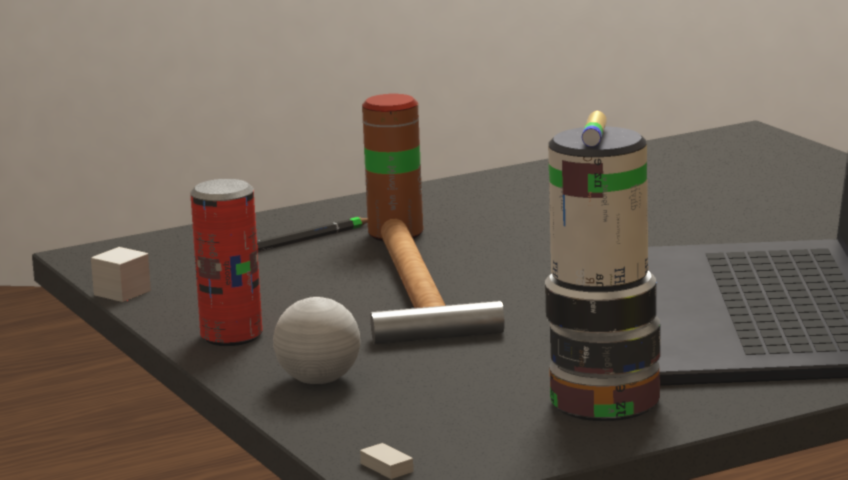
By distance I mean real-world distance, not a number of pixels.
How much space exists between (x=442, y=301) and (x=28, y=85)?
3059 millimetres

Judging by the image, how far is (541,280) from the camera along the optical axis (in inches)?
86.07

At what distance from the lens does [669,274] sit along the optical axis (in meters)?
2.151

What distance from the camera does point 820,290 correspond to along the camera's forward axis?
2.091 metres

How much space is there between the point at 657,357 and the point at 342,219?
0.593m

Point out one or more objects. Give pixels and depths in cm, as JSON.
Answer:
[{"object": "pencil", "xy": [310, 233], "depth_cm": 232.5}, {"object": "block", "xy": [386, 461], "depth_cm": 177.3}]

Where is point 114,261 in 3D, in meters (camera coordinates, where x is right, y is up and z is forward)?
(-0.276, -0.019, 2.169)

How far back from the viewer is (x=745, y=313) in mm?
2042

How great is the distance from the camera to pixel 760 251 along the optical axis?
2.200 meters

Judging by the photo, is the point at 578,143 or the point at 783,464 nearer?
the point at 578,143

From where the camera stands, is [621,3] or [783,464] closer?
[783,464]

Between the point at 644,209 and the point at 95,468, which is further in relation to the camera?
the point at 95,468

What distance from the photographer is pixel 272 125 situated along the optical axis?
4932mm

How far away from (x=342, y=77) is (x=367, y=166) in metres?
2.590

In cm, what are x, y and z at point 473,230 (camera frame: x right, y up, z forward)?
(4.8, 0.9, 233.7)

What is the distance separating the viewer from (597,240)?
181.4cm

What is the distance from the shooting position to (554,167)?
71.59 inches

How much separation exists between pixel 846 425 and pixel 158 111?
3.233 m
